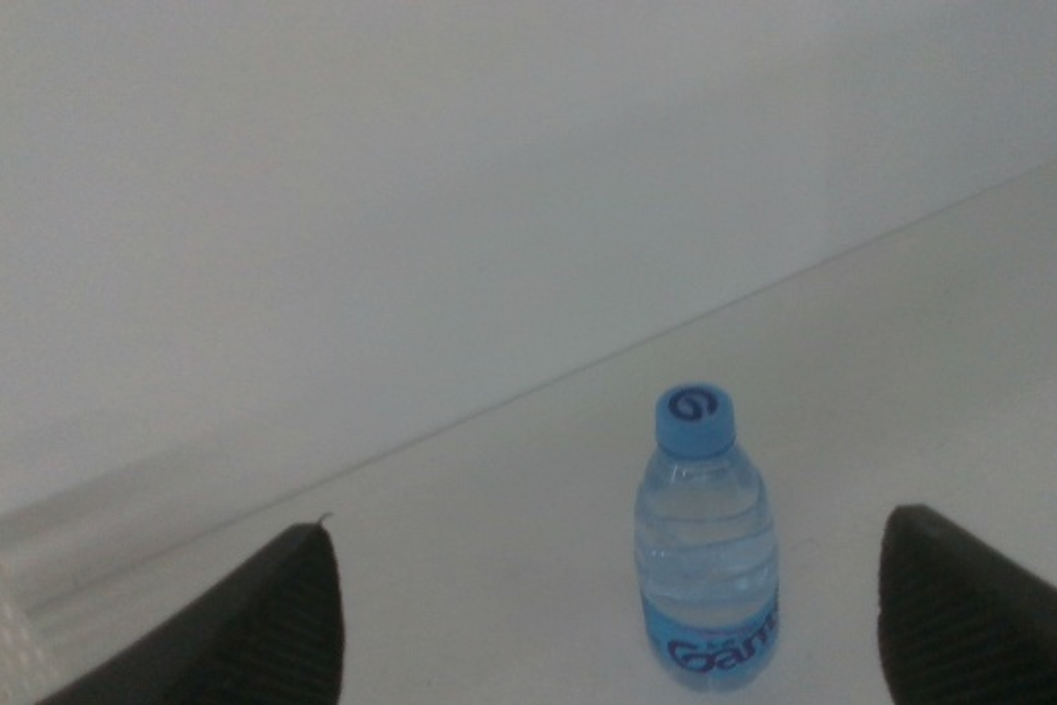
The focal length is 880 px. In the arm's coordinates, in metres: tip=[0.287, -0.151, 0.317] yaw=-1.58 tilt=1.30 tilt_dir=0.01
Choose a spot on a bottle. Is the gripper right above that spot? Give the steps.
Bottle: pixel (709, 545)
Going straight down, the gripper lands: below the picture
Offset right in the picture ≈ 0.028 m
Offset up in the picture ≈ 0.162 m
Picture right, in the arm's axes = (cos(yaw), sin(yaw)) = (cos(-1.58), sin(-1.58)) = (-0.009, -1.000)
Picture up, in the arm's axes = (-sin(yaw), cos(yaw)) = (1.000, -0.009)
Move = offset right × picture right + offset up × picture up = 0.028 × (-0.009, -1.000) + 0.162 × (1.000, -0.009) = (0.162, -0.029) m
Target = tip + move = (0.287, -0.151) + (0.162, -0.029) = (0.449, -0.180) m
Length of the move = √(0.162² + (-0.029)²) = 0.165 m
Lined up (within 0.02 m)? 0.165 ≥ 0.02, so no
